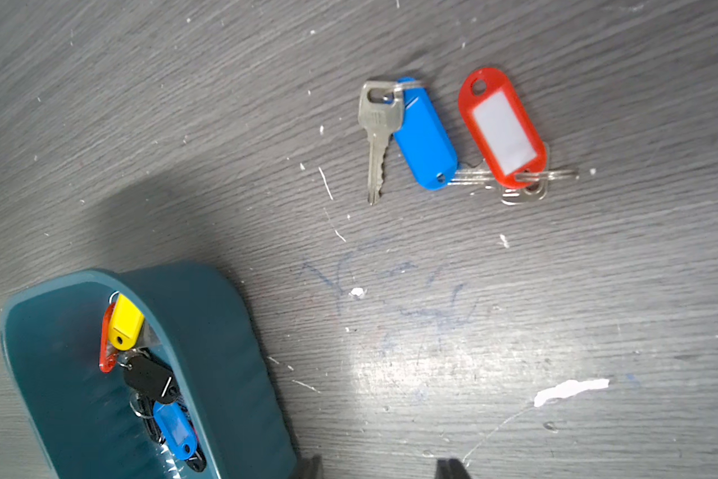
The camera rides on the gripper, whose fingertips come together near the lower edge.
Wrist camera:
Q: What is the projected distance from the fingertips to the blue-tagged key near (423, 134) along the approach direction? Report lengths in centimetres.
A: 11.1
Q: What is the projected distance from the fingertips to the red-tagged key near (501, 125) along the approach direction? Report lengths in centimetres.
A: 10.0
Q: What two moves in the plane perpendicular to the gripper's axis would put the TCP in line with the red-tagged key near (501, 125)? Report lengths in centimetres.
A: 4.5 right, 6.5 up
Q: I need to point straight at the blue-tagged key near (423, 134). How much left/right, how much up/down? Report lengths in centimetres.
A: 1.4 right, 5.9 up
